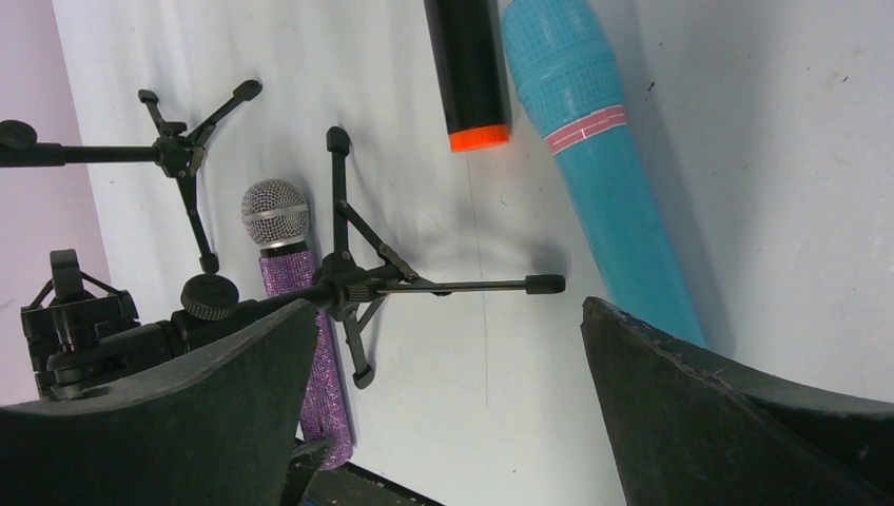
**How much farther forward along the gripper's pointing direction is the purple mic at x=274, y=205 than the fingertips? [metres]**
0.168 m ahead.

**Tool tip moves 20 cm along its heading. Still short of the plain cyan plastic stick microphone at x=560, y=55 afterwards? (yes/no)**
No.

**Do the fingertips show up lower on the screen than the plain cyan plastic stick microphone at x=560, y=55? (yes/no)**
Yes.

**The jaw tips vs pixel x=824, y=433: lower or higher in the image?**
In the image, the jaw tips appear higher than pixel x=824, y=433.

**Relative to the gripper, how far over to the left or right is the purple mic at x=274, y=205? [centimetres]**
Close to 13.5 cm left.

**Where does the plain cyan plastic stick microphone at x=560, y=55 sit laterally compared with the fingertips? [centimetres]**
It comes to 4.7 cm right.

